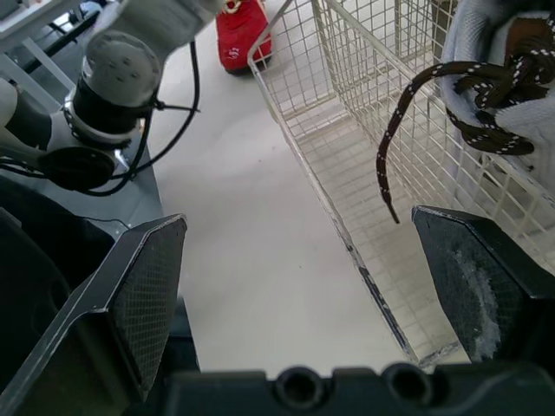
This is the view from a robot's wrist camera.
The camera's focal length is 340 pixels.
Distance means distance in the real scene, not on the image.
> Find the distance between pixel (x=490, y=59) and pixel (x=501, y=259). A rough figure will do.
9 cm
> Could you estimate how far pixel (x=39, y=293) is from the camera? A rough figure will do.
26 cm
> How far is pixel (x=116, y=80) from pixel (x=270, y=291)? A rough figure will do.
21 cm
> Camera distance of pixel (x=490, y=59)? A rough figure will do.
12 cm
> Distance between pixel (x=297, y=126) and pixel (x=297, y=324) please
A rough figure will do.
21 cm
> I want to know how far pixel (x=297, y=126) is from the camera. A rough figure will do.
38 cm
> Give me the range from the camera to pixel (x=270, y=291). A rough figure will do.
29 cm
> what is distance of pixel (x=116, y=80) to the camera
A rough figure will do.
27 cm
